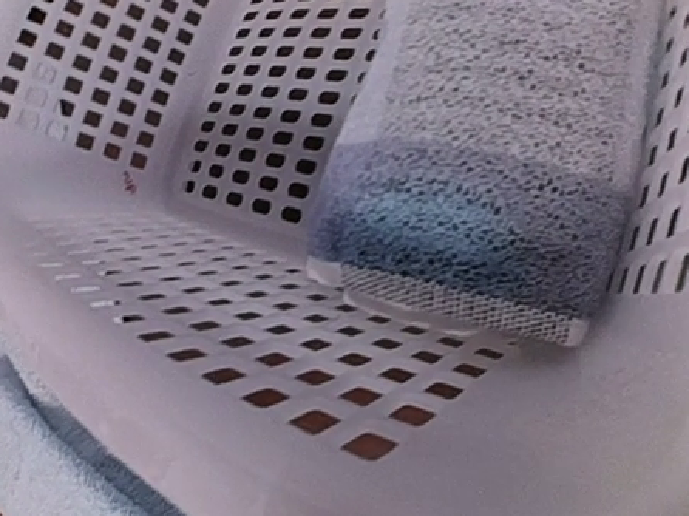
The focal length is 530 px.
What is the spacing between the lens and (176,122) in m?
0.231

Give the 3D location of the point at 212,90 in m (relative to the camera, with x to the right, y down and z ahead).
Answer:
(-0.063, -0.076, 0.230)

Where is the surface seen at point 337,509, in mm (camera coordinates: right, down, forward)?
(-2, 35, 68)

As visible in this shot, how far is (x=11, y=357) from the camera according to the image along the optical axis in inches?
11.25

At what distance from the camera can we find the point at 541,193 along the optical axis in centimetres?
11.1

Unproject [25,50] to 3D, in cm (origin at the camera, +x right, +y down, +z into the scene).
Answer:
(-13.6, -8.2, 18.0)

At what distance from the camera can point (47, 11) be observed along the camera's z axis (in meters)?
0.179

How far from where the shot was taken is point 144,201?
235mm

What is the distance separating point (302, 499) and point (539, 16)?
118 millimetres

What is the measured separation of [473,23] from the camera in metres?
0.117

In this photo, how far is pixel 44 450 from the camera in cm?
23.9

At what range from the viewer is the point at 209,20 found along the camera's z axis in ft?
0.740

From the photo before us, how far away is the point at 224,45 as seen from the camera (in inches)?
9.00
